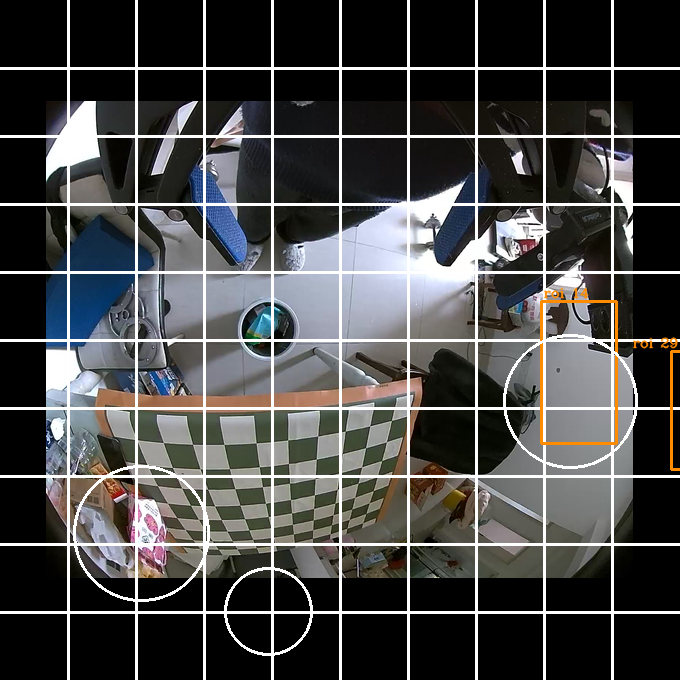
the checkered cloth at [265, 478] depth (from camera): 450 mm
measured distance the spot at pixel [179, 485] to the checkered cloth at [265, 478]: 236 mm
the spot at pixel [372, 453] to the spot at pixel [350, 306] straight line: 836 mm
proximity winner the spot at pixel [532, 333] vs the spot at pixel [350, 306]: the spot at pixel [350, 306]
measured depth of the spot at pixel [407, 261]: 1378 mm
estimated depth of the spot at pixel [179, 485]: 354 mm
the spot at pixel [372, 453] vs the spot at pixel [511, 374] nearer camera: the spot at pixel [372, 453]
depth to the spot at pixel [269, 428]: 434 mm
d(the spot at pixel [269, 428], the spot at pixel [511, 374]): 2219 mm
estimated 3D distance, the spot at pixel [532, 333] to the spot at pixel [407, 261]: 1377 mm
